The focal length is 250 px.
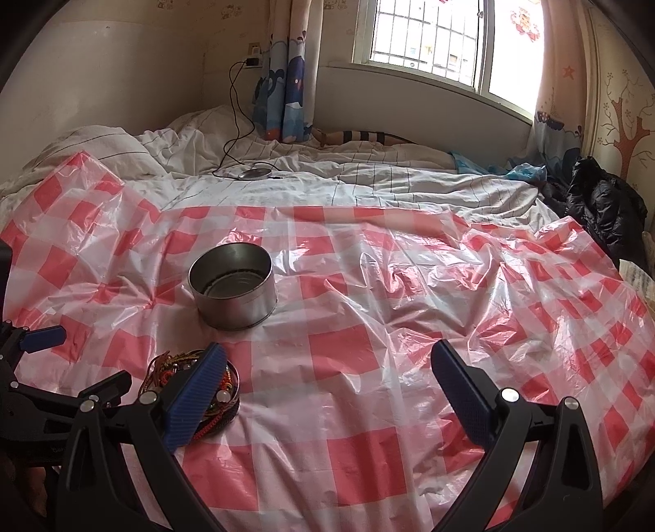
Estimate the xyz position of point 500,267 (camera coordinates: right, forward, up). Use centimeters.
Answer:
(29.3, 35.7, 1.1)

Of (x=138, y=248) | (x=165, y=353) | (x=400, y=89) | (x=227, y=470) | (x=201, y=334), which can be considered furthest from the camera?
(x=400, y=89)

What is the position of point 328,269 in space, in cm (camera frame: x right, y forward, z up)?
(-0.1, 34.8, 0.6)

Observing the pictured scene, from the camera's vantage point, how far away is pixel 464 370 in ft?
0.27

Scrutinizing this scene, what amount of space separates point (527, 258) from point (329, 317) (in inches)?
17.28

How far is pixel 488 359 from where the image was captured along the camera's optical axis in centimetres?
22.9

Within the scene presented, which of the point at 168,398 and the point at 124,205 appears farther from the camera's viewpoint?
the point at 124,205

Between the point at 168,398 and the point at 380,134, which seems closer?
the point at 168,398

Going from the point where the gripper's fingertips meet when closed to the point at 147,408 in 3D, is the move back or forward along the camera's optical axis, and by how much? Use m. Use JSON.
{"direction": "back", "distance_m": 0.074}

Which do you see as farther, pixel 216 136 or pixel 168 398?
pixel 216 136

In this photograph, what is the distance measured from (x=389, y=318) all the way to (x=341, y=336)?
0.07 metres

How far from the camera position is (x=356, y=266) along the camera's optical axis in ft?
1.11

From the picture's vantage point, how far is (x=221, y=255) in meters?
0.30

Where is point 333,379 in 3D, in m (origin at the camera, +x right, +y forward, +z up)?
(0.004, 0.199, -0.089)

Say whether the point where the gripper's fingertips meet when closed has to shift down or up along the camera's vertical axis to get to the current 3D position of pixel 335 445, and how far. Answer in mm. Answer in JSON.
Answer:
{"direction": "down", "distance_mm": 88}

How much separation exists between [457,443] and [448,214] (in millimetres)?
450

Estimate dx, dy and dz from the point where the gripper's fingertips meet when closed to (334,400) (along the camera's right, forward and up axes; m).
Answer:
(0.003, 0.056, -0.064)

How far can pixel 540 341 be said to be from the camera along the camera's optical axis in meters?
0.23

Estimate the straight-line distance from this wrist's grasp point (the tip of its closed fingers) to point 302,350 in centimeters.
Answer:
11.0

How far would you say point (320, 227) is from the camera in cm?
44.7

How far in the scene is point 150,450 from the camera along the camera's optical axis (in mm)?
40

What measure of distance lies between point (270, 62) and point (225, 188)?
0.61 metres

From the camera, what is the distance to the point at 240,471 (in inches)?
5.09

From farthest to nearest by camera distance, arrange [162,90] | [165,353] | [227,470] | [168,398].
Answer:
[162,90] → [165,353] → [227,470] → [168,398]

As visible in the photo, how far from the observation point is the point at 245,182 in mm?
629

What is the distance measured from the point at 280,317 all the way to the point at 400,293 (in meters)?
0.15

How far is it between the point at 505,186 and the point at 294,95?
0.88 metres
